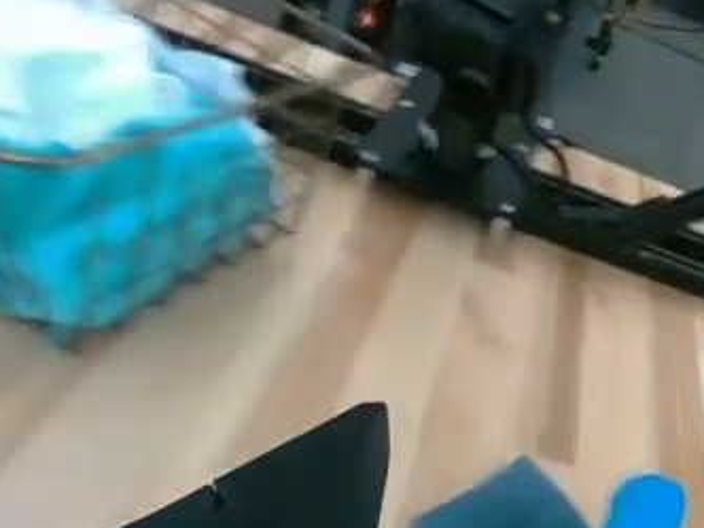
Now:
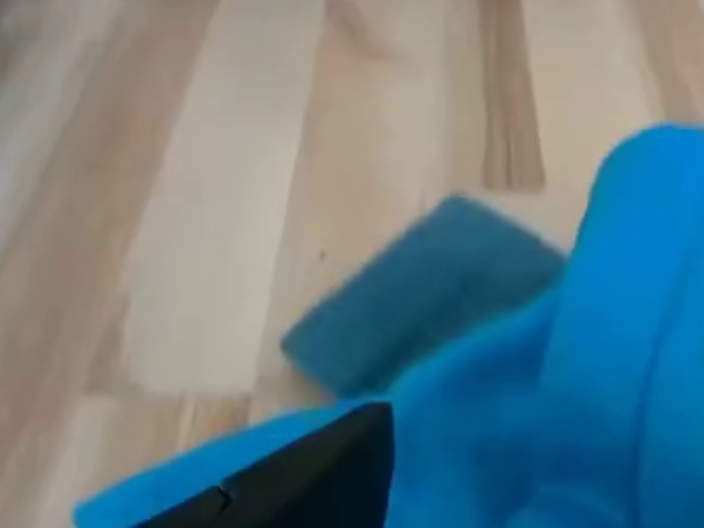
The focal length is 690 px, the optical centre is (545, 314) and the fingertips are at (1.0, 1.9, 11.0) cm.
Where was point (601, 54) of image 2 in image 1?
[627, 377]
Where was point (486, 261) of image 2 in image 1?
[535, 507]
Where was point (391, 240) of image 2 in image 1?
[483, 478]
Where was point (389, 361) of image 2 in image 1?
out of view
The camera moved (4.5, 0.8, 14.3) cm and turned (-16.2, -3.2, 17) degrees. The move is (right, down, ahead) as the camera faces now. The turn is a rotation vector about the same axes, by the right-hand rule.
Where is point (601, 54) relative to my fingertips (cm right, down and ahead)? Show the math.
Match in image 1: (627, 377)
Lens distortion: small
Corrected for the turn = (627, 377) rotated by (16.2, 3.2, -17) degrees = (654, 149)
Shift in y = 149 - 54 = 95 px
Pixels from centre = 149 - 314 = -165 px
Depth = (focal length * move down - pixels from centre * move ahead) / shift = (690 * 0.8 - (-165) * 14.3) / 95 = (552 - (-2359.5)) / 95 = 2911.5 / 95 = 30.6 cm
Right of the camera = (x - centre x) * depth / focal length = (601 - 545) * 30.6 / 690 = 2.5 cm
Down from the camera = (y - centre y) * depth / focal length = (54 - 314) * 30.6 / 690 = -11.5 cm
From the fingertips = (right, down, depth) - fingertips = (2.5, -11.5, 30.6) - (1.0, 1.9, 11.0) = (1.5, -13.4, 19.6) cm
If I closed now, would that point be between the fingertips? no
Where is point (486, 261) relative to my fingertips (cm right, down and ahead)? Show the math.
Match in image 1: (535, 507)
Lens distortion: small
Corrected for the turn = (535, 507) rotated by (16.2, 3.2, -17) degrees = (600, 299)
Shift in x = 600 - 486 = 114 px
Pixels from centre = 600 - 545 = 55 px
Depth = (focal length * move right - pixels from centre * move ahead) / shift = (690 * 4.5 - 55 * 14.3) / 114 = (3105 - 786.5) / 114 = 2318.5 / 114 = 20.3 cm
Right of the camera = (x - centre x) * depth / focal length = (486 - 545) * 20.3 / 690 = -1.7 cm
Down from the camera = (y - centre y) * depth / focal length = (261 - 314) * 20.3 / 690 = -1.6 cm
From the fingertips = (right, down, depth) - fingertips = (-1.7, -1.6, 20.3) - (1.0, 1.9, 11.0) = (-2.7, -3.5, 9.3) cm
If I closed now, would that point be between the fingertips? no
